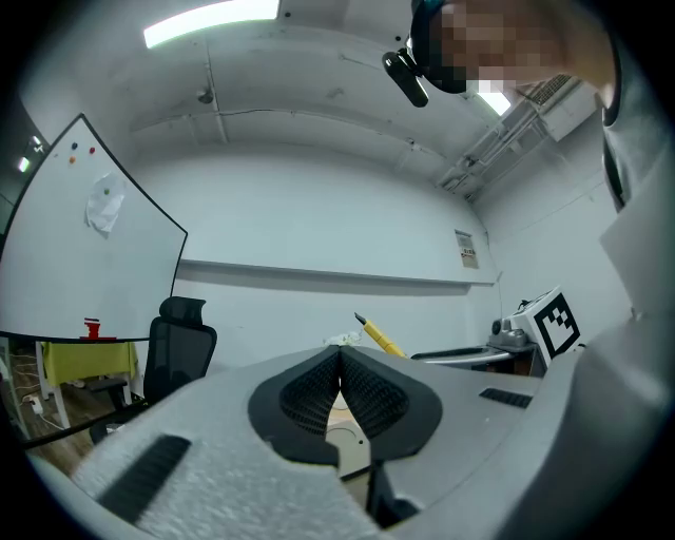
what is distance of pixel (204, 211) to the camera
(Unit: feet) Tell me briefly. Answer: It's 3.9 ft away.
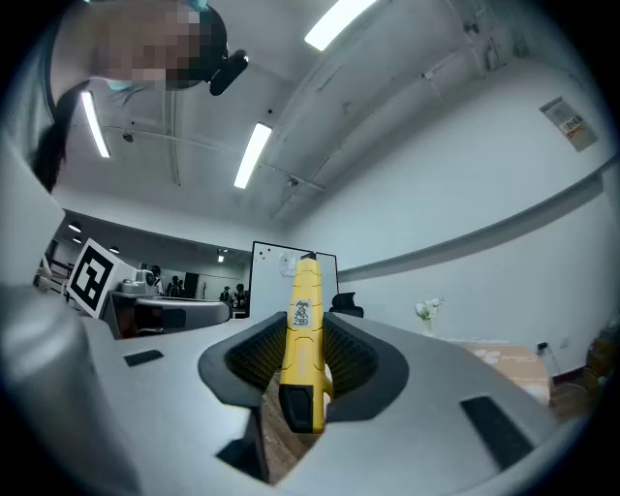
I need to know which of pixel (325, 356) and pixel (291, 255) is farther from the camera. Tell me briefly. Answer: Pixel (291, 255), by depth.
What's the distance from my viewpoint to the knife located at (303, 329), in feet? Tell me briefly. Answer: 0.3 ft from the camera.
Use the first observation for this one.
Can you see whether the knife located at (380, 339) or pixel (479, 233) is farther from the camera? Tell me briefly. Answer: pixel (479, 233)
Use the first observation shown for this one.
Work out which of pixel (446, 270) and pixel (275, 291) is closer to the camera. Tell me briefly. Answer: Should be pixel (275, 291).
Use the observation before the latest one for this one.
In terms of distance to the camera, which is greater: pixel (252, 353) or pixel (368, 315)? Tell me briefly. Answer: Pixel (368, 315) is further away.
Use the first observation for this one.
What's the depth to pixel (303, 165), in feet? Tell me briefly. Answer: Around 5.2 ft.
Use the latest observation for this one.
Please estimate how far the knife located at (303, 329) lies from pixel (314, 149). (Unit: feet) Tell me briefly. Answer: It's about 8.5 ft.
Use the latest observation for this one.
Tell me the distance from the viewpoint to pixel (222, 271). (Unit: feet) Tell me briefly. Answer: Around 15.7 ft.
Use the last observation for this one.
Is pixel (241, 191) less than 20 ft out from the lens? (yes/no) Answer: Yes
